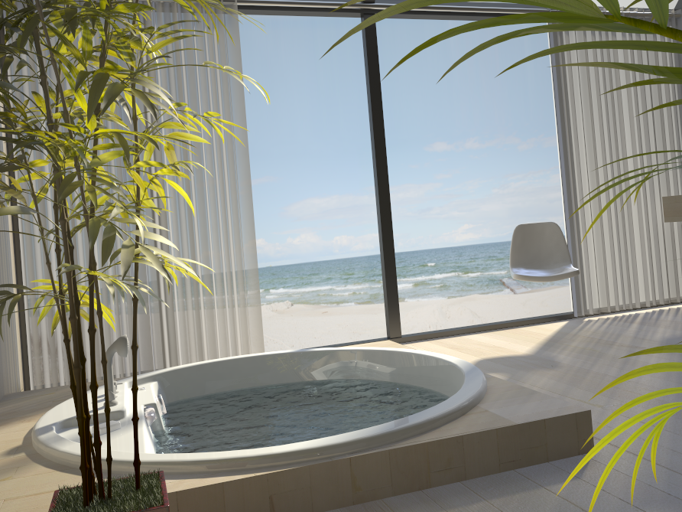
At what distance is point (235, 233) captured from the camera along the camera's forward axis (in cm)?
380

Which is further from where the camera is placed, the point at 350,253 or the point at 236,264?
the point at 350,253

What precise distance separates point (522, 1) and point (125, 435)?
211 cm

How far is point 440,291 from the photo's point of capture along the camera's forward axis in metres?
14.8

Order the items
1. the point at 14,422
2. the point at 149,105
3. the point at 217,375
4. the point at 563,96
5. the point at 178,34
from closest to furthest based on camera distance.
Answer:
the point at 149,105, the point at 14,422, the point at 217,375, the point at 178,34, the point at 563,96

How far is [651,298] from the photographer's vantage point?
463cm

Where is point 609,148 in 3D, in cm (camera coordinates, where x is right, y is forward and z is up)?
(182, 452, 73)

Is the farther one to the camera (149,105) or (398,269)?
(398,269)

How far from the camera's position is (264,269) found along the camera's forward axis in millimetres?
14331

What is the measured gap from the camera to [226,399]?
120 inches

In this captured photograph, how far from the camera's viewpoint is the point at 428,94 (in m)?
14.7

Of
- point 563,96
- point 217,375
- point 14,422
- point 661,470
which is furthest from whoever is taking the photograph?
point 563,96

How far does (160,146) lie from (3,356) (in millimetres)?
1293

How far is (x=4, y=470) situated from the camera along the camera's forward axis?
196 centimetres

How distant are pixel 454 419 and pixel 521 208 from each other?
13304 mm

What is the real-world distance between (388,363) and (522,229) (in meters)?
1.53

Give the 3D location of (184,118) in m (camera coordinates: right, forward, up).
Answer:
(-0.32, 1.40, 0.29)

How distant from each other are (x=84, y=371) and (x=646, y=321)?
3833mm

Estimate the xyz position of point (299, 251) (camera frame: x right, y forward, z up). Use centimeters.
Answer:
(-89, 1449, 10)

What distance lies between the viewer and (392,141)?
14.7 meters

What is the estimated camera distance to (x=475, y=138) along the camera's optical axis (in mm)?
14733

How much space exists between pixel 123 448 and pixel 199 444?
0.38 meters

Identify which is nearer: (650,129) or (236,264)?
(236,264)
